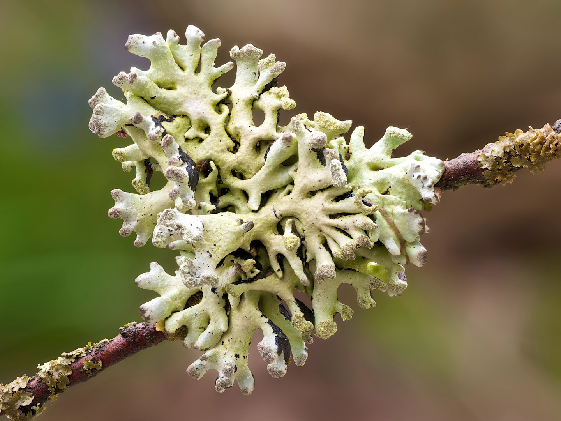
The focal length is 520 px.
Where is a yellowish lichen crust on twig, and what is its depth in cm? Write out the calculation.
Position in the image: (255, 205)
Edges: (126, 45), (350, 315)
Span in pixels = sqrt((350 - 126)^2 + (315 - 45)^2) = 351 px
Actual span: about 3.6 cm
Distance = focal length * actual span / span in pixels = 520 * 3.6 / 351 = 5.3 cm
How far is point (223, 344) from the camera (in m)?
0.06
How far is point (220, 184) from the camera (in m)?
0.06
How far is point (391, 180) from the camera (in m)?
0.05
